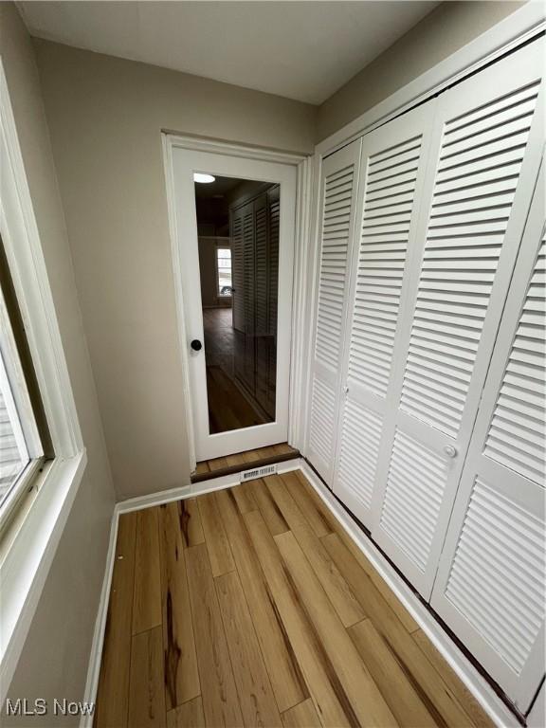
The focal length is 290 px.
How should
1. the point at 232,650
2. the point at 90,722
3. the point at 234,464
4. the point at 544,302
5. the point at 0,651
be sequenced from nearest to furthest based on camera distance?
the point at 0,651 < the point at 544,302 < the point at 90,722 < the point at 232,650 < the point at 234,464

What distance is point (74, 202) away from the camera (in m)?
1.26

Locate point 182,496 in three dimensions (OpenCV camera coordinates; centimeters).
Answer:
(-59, 86, 186)

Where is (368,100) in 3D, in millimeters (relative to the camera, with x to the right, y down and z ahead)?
(421, -1166, 1270)

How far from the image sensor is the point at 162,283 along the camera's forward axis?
1.49m

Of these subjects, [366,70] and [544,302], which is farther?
[366,70]

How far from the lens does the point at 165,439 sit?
1.72m

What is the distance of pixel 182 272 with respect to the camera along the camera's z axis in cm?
164

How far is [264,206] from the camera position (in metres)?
1.77

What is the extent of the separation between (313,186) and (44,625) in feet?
6.97

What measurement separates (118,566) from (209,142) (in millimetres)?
2176

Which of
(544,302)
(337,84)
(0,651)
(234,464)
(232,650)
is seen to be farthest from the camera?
(234,464)

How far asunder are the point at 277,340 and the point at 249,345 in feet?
0.70

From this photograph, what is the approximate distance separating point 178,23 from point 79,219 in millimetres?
826

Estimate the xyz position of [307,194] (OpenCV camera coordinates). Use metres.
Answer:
(0.21, -1.01, 1.72)

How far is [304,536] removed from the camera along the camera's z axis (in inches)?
63.3

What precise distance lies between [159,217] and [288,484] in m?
1.79

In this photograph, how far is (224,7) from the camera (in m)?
0.98

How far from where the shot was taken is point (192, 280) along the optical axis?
5.50ft

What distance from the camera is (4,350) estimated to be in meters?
0.91

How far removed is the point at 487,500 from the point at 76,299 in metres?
1.83

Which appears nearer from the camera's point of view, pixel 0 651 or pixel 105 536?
pixel 0 651

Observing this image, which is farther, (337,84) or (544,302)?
(337,84)
